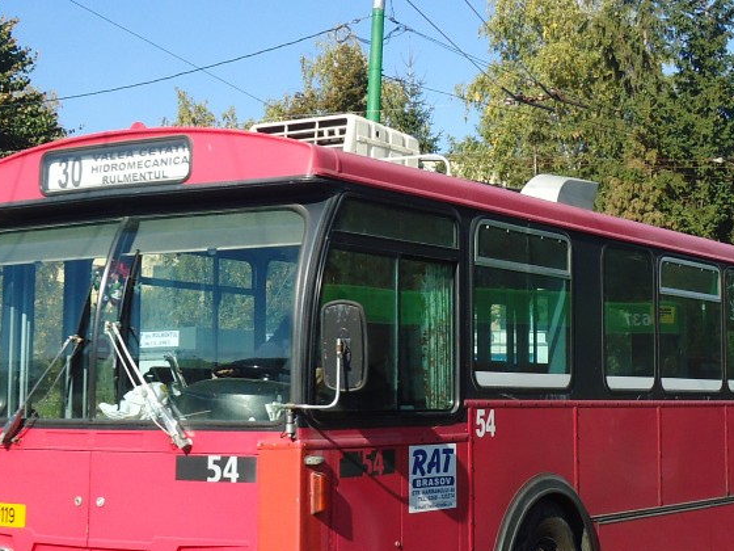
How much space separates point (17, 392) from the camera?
285 inches

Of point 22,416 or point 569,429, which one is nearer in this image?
point 22,416

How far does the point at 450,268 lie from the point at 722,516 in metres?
4.26

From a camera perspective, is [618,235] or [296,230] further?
[618,235]

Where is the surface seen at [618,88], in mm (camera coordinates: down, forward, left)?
(-6299, 45352, -8463)

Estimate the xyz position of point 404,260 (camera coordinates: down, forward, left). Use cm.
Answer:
(-8, 712, -20)

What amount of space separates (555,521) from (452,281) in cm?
177

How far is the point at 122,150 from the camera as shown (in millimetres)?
7110

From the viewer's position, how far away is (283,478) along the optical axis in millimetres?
6253

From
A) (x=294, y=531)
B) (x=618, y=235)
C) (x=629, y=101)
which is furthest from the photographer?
(x=629, y=101)

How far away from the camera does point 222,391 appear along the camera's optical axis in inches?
258

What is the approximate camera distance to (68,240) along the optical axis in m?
7.23

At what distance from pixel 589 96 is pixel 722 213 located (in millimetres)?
10284

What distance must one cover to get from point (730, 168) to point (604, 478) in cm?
2957

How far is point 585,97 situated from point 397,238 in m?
39.7

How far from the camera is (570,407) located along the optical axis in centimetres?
851

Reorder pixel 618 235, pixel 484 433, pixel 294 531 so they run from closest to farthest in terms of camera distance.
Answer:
1. pixel 294 531
2. pixel 484 433
3. pixel 618 235

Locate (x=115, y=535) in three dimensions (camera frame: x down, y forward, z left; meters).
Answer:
(1.26, 6.66, 1.21)

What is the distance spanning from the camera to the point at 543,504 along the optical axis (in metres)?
8.14

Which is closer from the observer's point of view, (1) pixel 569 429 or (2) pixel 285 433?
(2) pixel 285 433

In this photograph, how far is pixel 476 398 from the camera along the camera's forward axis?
7600mm

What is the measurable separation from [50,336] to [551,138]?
1587 inches

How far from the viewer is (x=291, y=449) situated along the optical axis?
246 inches
